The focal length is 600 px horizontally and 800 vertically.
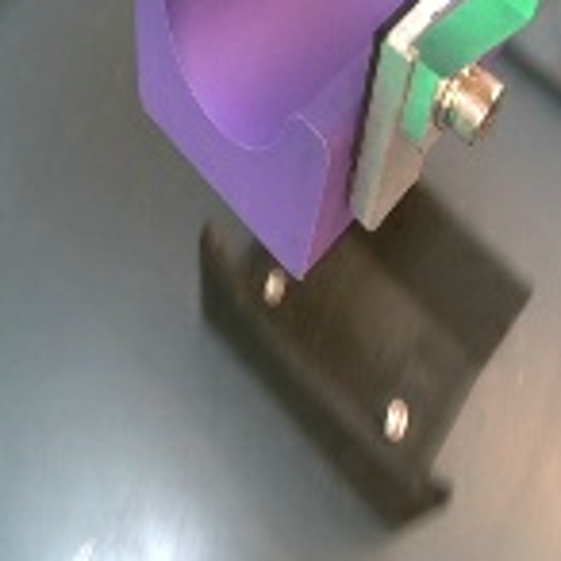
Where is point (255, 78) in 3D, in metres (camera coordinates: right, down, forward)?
(-0.007, -0.039, 0.153)

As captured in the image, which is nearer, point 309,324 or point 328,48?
point 328,48

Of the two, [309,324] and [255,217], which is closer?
[255,217]

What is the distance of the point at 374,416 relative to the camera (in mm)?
298

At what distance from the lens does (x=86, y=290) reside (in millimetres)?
309

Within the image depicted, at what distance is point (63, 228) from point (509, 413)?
0.24m

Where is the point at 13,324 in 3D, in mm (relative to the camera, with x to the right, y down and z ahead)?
(-136, 17, 299)

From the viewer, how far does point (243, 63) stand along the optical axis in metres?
0.15

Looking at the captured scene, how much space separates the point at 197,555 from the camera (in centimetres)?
27.8

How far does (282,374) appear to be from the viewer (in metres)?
0.27

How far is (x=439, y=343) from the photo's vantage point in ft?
1.02

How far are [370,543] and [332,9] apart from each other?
0.631ft

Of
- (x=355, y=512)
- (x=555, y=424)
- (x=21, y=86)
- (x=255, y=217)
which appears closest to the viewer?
(x=255, y=217)

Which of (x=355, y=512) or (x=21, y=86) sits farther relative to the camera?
(x=21, y=86)

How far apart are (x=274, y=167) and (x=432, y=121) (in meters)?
0.04

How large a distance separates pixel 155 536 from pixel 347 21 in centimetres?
19.6

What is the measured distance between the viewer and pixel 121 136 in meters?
0.34

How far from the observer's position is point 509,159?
0.36 metres

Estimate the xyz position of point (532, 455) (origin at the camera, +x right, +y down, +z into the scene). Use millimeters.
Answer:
(122, 63, 307)

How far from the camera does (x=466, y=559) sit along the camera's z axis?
29.0 centimetres

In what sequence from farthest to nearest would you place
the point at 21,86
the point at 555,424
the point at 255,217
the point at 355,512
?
1. the point at 21,86
2. the point at 555,424
3. the point at 355,512
4. the point at 255,217

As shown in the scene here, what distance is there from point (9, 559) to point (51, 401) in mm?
55

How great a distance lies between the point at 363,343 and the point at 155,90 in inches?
7.05
